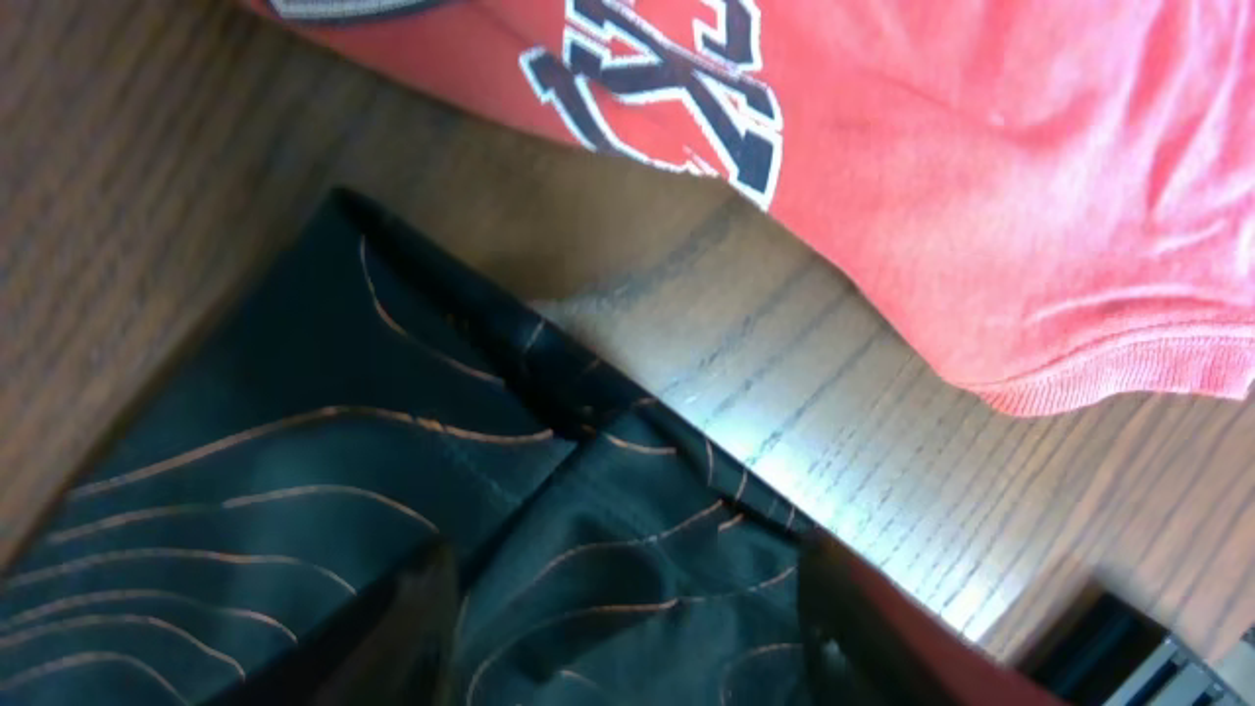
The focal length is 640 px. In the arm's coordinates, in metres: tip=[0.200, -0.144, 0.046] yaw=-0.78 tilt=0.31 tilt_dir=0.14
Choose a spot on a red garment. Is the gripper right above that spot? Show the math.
Red garment: at (995, 146)
Spot straight below the gripper: (575, 452)
Offset right in the picture ≈ 0.092 m
Offset up in the picture ≈ 0.071 m
Picture right, in the arm's axes = (cos(yaw), sin(yaw)) = (cos(-0.78), sin(-0.78)) = (0.711, -0.703)
Picture up, in the arm's axes = (-sin(yaw), cos(yaw)) = (0.703, 0.711)
Move = offset right × picture right + offset up × picture up = 0.092 × (0.711, -0.703) + 0.071 × (0.703, 0.711) = (0.115, -0.014) m
Target = tip + move = (0.200, -0.144) + (0.115, -0.014) = (0.315, -0.158) m
Length of the move = √(0.115² + (-0.014)²) = 0.116 m
Lined up (within 0.02 m)? 0.116 ≥ 0.02, so no
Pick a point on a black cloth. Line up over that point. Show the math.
Black cloth: at (385, 418)
Spot straight below the gripper: (575, 452)
Offset right in the picture ≈ -0.043 m
Offset up in the picture ≈ 0.011 m
Picture right, in the arm's axes = (cos(yaw), sin(yaw)) = (cos(-0.78), sin(-0.78)) = (0.711, -0.703)
Picture up, in the arm's axes = (-sin(yaw), cos(yaw)) = (0.703, 0.711)
Move = offset right × picture right + offset up × picture up = -0.043 × (0.711, -0.703) + 0.011 × (0.703, 0.711) = (-0.023, 0.038) m
Target = tip + move = (0.200, -0.144) + (-0.023, 0.038) = (0.177, -0.106) m
Length of the move = √((-0.023)² + 0.038²) = 0.044 m
Lined up to begin with (within 0.02 m)? 0.044 ≥ 0.02, so no
